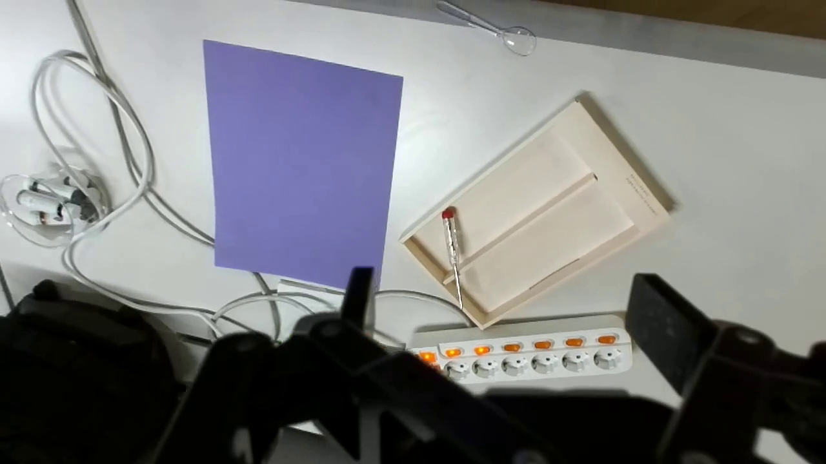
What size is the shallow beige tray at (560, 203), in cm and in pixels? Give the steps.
Actual size ≈ 28.4 cm
Edges: (442, 283), (624, 158)
Size in the image = √((624 - 442)² + (283 - 158)²) = 221 px
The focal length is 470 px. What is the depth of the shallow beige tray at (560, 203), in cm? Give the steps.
Depth = focal length × actual size / size in the image = 470 × 28.4 / 221 = 60.4 cm
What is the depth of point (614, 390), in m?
0.732
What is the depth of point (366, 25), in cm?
54.8
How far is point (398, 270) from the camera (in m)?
0.695
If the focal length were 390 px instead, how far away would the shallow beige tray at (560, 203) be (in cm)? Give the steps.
Depth = focal length × actual size / size in the image = 390 × 28.4 / 221 = 50.1 cm
